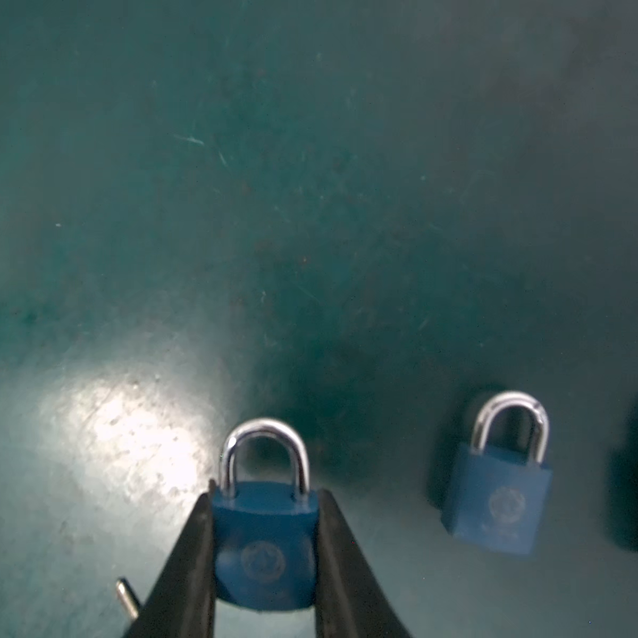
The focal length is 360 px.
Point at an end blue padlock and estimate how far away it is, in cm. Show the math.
Position in the image: (497, 495)
Endpoints: (484, 546), (521, 392)
Apparent size = sqrt((521 - 484)^2 + (546 - 392)^2) = 158 px
True size: about 4.3 cm
Depth = focal length * true size / apparent size = 360 * 4.3 / 158 = 9.8 cm
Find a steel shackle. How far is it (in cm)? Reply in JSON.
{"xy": [508, 400], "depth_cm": 10.4}
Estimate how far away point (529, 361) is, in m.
0.109
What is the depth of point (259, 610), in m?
0.065
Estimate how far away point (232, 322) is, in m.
0.112
